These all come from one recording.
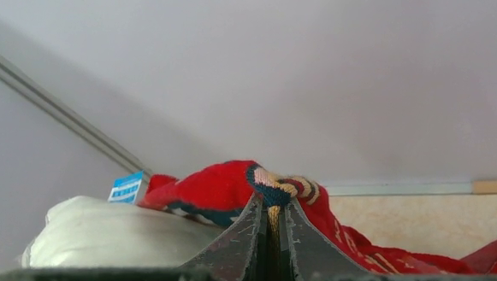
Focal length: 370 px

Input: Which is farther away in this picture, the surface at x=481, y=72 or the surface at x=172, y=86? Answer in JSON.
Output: {"value": "surface at x=172, y=86"}
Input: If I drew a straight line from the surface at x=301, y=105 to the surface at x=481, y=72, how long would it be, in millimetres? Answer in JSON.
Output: {"value_mm": 273}
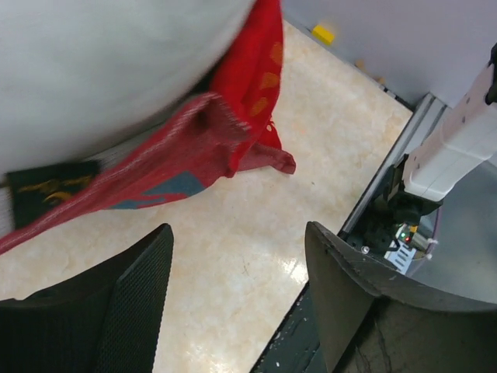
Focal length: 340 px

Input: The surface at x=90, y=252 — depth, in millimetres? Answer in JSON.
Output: {"value_mm": 497}
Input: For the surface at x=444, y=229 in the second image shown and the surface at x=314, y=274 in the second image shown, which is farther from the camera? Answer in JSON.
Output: {"value": "surface at x=444, y=229 in the second image shown"}
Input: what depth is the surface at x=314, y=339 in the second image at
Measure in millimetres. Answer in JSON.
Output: {"value_mm": 514}
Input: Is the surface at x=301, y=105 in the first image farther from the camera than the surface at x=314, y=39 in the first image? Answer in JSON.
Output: {"value": true}
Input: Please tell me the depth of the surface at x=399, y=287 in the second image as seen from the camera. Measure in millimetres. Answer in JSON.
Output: {"value_mm": 79}
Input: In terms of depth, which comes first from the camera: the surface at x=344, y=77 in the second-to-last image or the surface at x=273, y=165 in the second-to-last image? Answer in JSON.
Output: {"value": "surface at x=344, y=77 in the second-to-last image"}
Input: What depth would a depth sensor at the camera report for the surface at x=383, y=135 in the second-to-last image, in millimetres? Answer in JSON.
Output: {"value_mm": 619}
